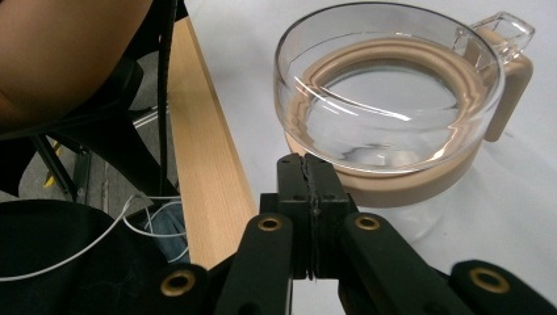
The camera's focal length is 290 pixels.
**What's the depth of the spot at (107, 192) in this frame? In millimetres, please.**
1094 millimetres

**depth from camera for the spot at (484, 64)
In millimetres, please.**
110 millimetres

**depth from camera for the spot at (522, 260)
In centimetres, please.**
15.1 centimetres

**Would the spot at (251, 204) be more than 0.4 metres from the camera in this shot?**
No

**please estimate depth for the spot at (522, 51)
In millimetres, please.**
210 millimetres

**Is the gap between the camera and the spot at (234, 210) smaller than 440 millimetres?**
Yes

